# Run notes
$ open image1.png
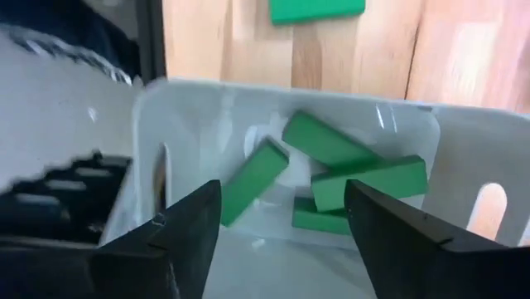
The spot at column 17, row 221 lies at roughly 266 millimeters from the camera.
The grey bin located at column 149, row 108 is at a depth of 138 millimeters.
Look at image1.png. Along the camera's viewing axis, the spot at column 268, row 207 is 221 millimeters out.
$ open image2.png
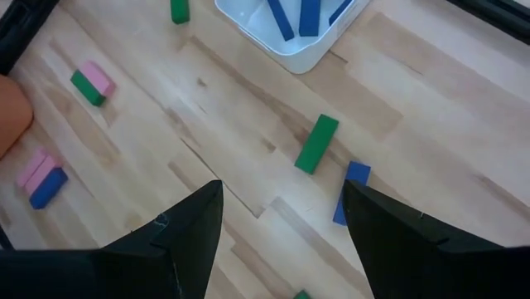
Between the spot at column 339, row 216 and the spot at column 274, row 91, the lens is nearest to the spot at column 339, row 216.
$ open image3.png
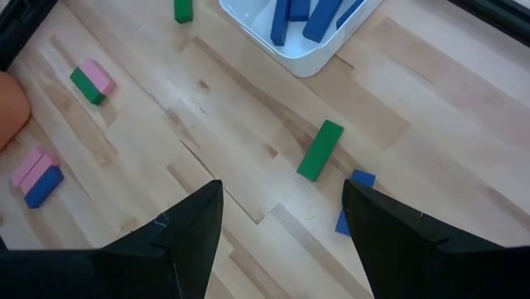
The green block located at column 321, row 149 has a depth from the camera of 324 millimeters.
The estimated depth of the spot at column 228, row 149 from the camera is 374 millimeters.
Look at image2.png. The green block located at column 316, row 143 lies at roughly 334 millimeters from the camera.
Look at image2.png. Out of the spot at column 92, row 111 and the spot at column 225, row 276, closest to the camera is the spot at column 225, row 276.
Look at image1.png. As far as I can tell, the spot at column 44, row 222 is 263 millimeters from the camera.
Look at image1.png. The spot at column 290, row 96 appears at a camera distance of 198 millimeters.
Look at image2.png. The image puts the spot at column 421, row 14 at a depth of 328 millimeters.
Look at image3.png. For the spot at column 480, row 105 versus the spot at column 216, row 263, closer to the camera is the spot at column 480, row 105.
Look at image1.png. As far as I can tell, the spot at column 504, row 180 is 136 millimeters from the camera.
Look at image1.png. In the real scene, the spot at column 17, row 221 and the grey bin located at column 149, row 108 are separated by 245 millimeters, point to point.
